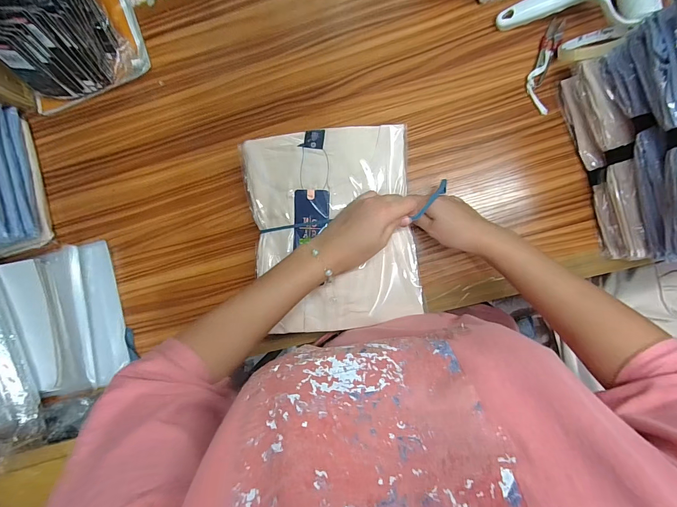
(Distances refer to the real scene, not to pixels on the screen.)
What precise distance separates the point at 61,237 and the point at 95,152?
0.497ft

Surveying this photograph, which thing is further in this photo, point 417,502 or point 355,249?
point 355,249

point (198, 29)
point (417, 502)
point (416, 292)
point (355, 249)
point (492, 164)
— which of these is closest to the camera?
point (417, 502)

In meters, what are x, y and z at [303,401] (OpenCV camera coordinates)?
(-0.022, 0.092, 0.206)

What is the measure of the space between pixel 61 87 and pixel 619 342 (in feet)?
2.60

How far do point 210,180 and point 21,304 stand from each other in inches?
14.15

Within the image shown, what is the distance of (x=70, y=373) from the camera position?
537mm

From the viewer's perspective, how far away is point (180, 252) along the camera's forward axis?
0.54 metres

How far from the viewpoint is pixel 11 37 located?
1.411 ft

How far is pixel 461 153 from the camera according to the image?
0.49 m

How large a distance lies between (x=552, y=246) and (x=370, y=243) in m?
0.29

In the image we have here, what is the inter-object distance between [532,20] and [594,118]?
0.17 metres

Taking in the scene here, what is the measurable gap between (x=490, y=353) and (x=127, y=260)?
1.834 feet

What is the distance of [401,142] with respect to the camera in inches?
17.19

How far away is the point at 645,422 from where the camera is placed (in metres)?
0.24

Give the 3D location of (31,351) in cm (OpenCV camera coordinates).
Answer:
(-48.5, 15.6, 52.5)

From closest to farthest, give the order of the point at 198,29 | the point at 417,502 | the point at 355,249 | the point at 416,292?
the point at 417,502 < the point at 355,249 < the point at 416,292 < the point at 198,29

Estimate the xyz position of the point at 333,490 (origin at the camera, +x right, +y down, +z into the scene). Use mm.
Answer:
(-3, 115, 161)

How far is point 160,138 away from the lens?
0.54 metres

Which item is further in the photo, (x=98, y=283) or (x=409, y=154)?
(x=98, y=283)

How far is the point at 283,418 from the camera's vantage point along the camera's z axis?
7.69 inches

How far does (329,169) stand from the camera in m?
0.42
